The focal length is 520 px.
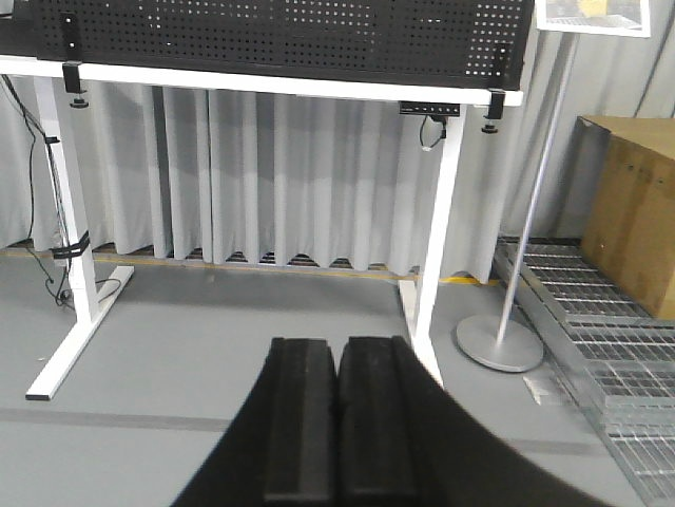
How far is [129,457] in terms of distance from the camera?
1.22 metres

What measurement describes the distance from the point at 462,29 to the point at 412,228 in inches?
40.47

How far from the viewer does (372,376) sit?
0.10m

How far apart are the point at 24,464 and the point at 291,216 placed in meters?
1.14

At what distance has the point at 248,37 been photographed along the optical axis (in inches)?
41.98

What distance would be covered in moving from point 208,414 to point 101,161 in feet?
3.43

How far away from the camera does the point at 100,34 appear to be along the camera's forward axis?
1058 millimetres

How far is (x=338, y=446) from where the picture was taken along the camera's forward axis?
83mm

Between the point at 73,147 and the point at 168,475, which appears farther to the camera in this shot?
the point at 73,147

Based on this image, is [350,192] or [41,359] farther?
[350,192]

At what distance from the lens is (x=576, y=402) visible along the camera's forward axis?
1.50 meters

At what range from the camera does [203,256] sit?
204.1 cm

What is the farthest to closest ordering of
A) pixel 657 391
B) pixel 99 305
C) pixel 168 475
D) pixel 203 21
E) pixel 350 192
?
1. pixel 350 192
2. pixel 99 305
3. pixel 657 391
4. pixel 168 475
5. pixel 203 21

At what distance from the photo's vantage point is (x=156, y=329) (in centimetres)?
168.6

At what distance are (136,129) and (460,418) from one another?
1.98 meters

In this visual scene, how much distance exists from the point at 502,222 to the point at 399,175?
1.794 feet

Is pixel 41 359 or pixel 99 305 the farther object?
pixel 99 305

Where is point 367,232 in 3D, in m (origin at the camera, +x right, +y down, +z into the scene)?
(0.119, -0.014, 2.020)

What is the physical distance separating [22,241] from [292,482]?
7.698 feet

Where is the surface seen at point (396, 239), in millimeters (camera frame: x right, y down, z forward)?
(230, 11, 2029)

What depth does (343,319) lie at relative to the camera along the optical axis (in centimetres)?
181.2

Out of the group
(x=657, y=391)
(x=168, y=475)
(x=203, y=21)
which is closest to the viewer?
(x=203, y=21)

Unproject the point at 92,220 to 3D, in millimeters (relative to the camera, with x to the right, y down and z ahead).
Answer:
(-950, -63, 2043)
